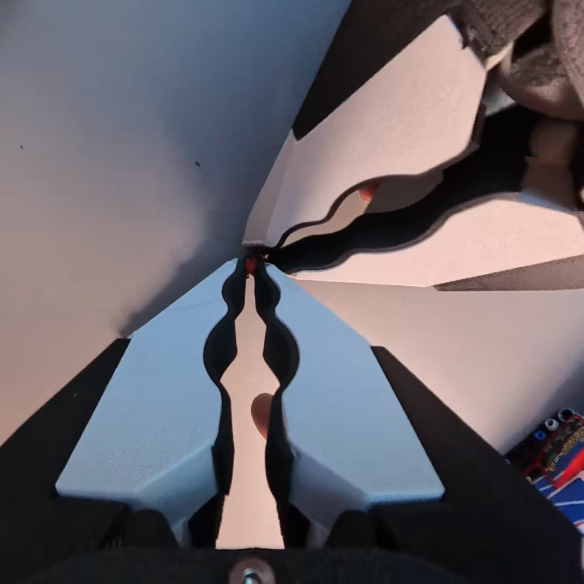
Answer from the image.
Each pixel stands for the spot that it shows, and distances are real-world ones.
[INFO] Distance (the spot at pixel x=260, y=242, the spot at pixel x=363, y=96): 0.06 metres
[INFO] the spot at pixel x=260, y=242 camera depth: 0.14 metres
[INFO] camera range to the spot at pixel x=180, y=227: 0.16 metres
